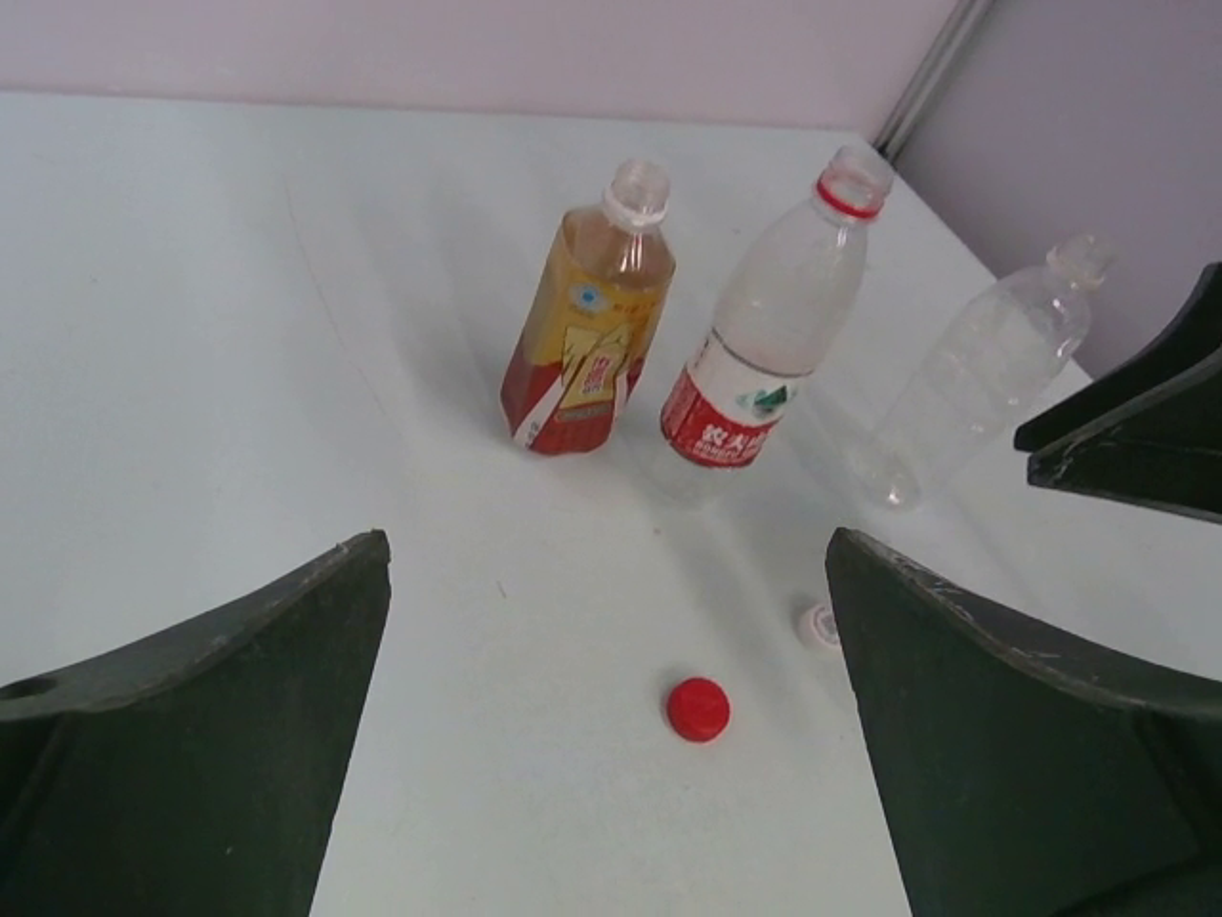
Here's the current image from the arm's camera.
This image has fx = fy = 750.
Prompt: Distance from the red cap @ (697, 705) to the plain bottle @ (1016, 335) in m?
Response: 0.276 m

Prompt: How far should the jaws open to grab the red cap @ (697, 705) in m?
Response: 0.032 m

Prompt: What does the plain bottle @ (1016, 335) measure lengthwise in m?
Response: 0.208 m

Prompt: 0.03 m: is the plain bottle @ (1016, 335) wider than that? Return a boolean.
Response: True

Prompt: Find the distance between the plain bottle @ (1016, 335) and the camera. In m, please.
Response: 0.425 m

